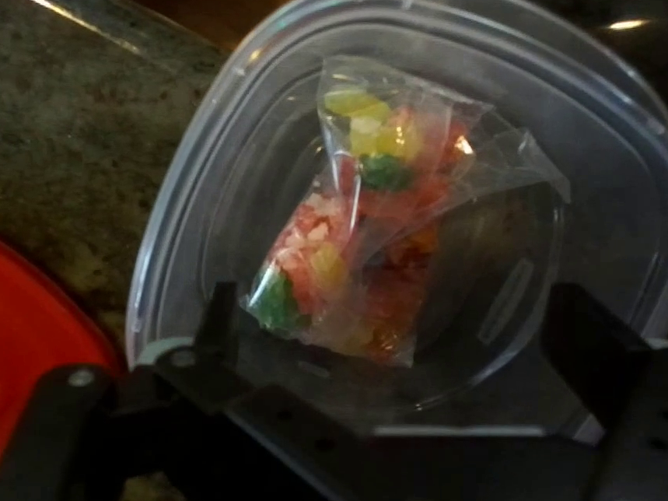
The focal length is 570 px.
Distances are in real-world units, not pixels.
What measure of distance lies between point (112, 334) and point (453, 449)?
0.199 meters

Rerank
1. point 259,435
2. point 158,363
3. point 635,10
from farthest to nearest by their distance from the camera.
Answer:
point 635,10 → point 158,363 → point 259,435

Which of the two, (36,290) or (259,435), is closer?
(259,435)

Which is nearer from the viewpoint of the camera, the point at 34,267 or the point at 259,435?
the point at 259,435

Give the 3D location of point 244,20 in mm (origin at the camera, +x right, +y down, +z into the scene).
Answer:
(-38, -97, 237)

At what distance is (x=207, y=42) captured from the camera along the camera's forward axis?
0.233m

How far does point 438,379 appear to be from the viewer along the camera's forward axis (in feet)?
0.859

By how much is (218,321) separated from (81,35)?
152mm

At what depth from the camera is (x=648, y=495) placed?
77mm

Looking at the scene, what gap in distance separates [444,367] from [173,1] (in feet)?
0.647

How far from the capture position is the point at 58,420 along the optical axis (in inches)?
3.66

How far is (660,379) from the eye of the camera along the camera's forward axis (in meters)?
0.113

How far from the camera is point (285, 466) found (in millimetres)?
81

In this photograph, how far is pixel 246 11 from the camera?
0.237m

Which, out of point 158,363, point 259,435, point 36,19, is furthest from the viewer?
point 36,19

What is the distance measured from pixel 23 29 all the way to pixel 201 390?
0.610ft

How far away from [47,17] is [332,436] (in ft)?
0.680

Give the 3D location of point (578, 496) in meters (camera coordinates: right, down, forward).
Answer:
(0.034, 0.034, 0.084)

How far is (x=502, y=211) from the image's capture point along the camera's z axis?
245mm

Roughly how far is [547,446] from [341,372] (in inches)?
6.31

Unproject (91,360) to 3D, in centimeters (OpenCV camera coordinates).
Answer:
(-10.6, 4.8, 24.2)

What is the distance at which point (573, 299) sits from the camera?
0.152 m

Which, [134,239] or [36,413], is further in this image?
[134,239]
